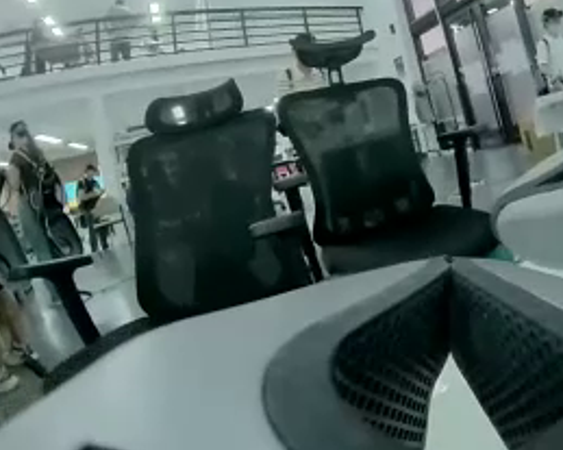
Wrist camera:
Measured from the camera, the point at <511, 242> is 0.11 metres away.
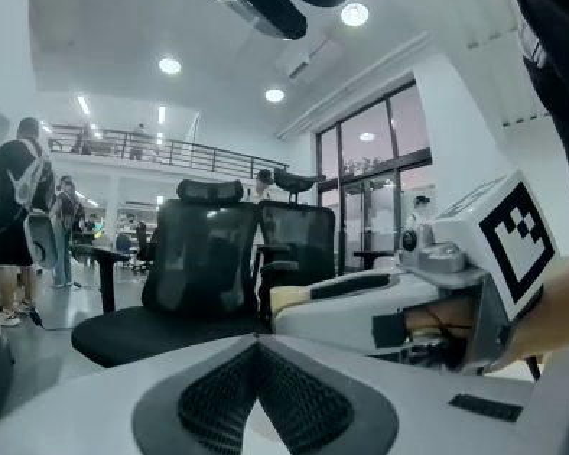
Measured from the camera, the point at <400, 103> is 4.68 metres away.
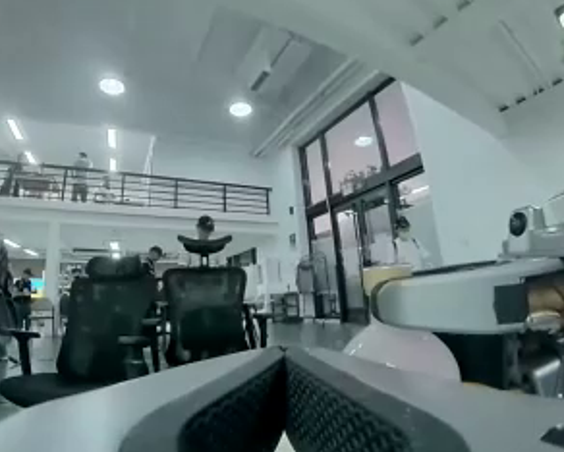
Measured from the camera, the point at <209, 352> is 1.74 metres away.
